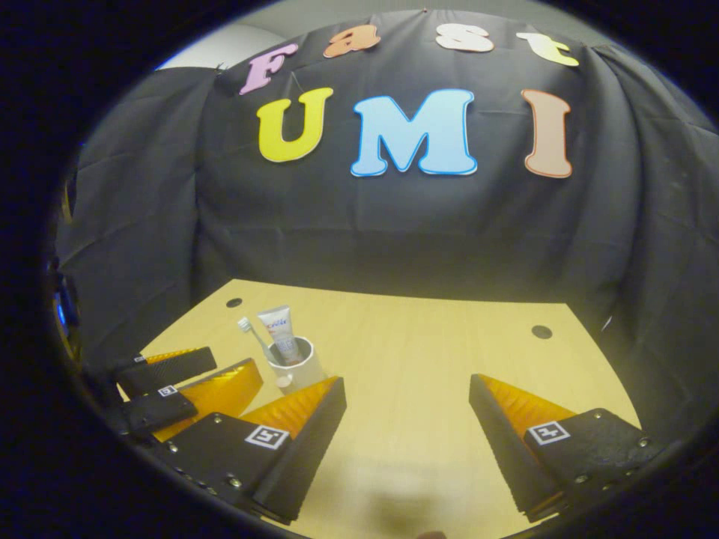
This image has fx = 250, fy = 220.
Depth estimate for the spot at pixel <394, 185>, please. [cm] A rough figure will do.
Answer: 61 cm.
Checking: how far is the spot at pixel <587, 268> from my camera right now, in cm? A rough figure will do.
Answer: 46 cm.
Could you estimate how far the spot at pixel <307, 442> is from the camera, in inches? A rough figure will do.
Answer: 3 in.
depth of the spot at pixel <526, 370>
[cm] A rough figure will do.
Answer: 32 cm.
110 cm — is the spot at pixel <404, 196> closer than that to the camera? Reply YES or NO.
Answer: YES.
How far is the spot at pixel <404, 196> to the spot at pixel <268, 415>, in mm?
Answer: 619 mm.
